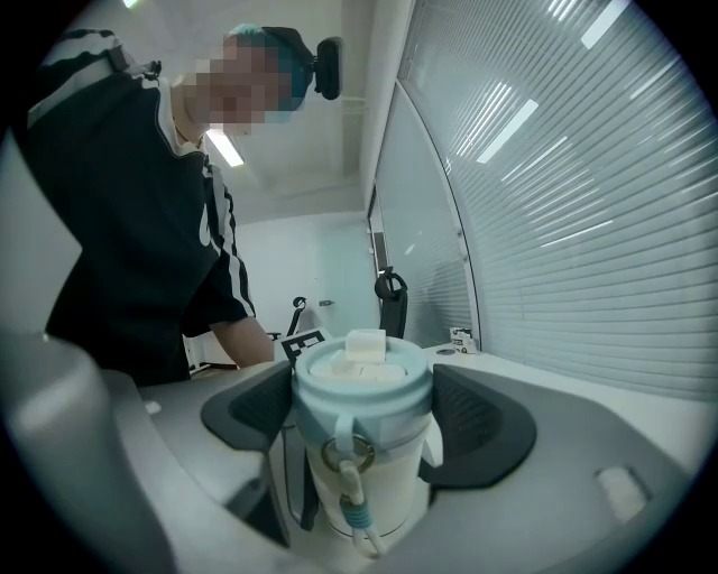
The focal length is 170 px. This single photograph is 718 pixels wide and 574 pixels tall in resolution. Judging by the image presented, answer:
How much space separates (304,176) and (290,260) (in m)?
1.623

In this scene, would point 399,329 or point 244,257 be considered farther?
point 244,257

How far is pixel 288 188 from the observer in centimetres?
268.4

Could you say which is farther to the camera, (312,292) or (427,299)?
(312,292)

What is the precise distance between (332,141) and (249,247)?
211.5 cm

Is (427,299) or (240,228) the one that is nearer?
(427,299)

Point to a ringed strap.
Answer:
(350, 498)

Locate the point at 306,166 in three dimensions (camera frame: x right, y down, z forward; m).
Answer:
(-0.969, -2.088, 2.555)

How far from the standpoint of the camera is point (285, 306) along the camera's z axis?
2.449 meters

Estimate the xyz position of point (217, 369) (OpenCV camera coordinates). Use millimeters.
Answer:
(-2644, 1532, 2366)

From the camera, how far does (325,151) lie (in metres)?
2.342

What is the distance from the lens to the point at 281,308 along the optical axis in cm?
244.1

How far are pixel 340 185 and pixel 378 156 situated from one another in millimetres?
1470

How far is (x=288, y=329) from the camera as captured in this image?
7.914ft

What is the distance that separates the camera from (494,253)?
44.9cm

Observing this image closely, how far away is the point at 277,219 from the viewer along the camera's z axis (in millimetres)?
2603

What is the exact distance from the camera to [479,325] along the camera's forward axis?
52.6 cm

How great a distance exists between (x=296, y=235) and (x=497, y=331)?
276.1 centimetres
